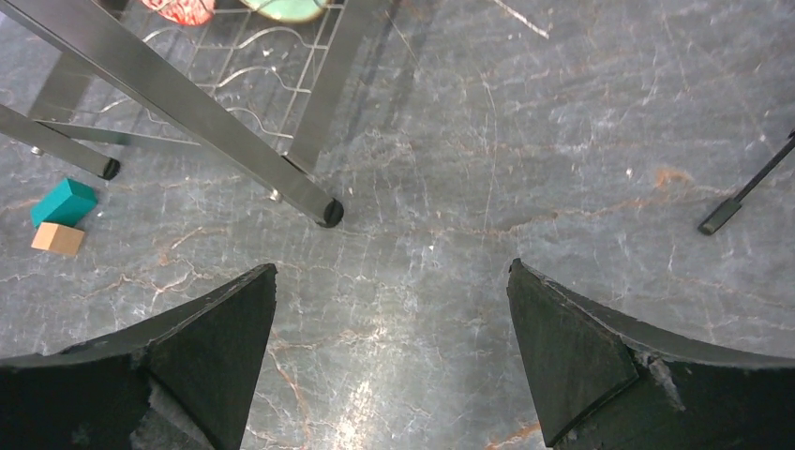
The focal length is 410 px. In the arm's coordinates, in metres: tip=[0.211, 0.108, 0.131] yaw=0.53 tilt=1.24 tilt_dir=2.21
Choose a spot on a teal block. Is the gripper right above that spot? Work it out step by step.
Teal block: at (67, 203)
Going straight down, the gripper lands at: (452, 313)
Offset right in the image ~ -0.357 m
Offset up in the image ~ 0.115 m
Image right, in the arm's axes = (cos(yaw), sin(yaw)) = (cos(0.53), sin(0.53)) = (0.863, 0.506)
Image up, in the arm's axes = (-sin(yaw), cos(yaw)) = (-0.506, 0.863)
Move = offset right * image right + offset up * image up = -0.357 * (0.863, 0.506) + 0.115 * (-0.506, 0.863) = (-0.366, -0.081) m
Goal = tip + move = (0.211, 0.108) + (-0.366, -0.081) = (-0.155, 0.027) m
Distance to move = sqrt((-0.366)**2 + (-0.081)**2) = 0.375 m
Lined up (within 0.02 m)? 0.375 >= 0.02, so no
